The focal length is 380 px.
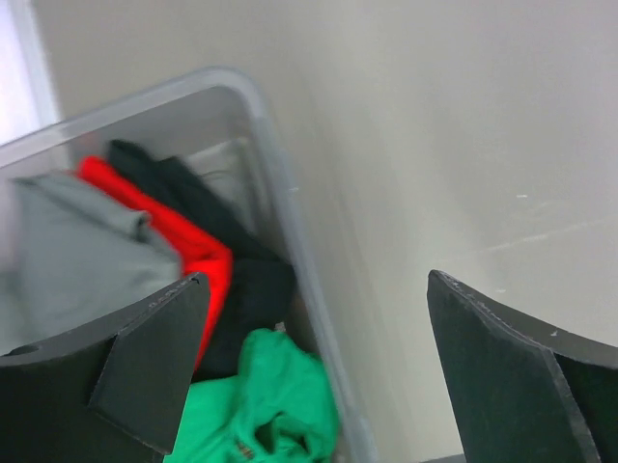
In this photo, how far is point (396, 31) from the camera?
37.8 centimetres

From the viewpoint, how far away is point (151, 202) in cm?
32.0

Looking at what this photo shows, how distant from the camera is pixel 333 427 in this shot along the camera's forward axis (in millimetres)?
324

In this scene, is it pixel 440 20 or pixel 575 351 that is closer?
pixel 575 351

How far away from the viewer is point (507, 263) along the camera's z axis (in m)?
0.36

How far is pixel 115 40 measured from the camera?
0.42 m

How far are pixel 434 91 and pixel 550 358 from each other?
1.156 feet

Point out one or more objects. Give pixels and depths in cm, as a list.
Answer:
- red shirt [189, 247]: 29.4 cm
- grey shirt [77, 260]: 29.5 cm
- green shirt [275, 401]: 29.3 cm
- dark cloth [247, 289]: 29.5 cm

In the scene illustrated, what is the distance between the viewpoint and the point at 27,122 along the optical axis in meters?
0.44

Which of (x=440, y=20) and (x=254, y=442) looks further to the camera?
(x=440, y=20)

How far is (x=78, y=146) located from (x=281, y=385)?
0.928 ft

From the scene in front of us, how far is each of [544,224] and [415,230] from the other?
12.0 cm

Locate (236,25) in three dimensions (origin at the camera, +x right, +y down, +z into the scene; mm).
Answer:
(-84, -222, 402)

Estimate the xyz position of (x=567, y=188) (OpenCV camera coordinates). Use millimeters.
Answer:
(240, -41, 354)

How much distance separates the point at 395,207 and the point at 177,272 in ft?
0.70

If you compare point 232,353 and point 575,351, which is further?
point 232,353

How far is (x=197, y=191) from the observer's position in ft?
1.16

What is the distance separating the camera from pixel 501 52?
0.36m
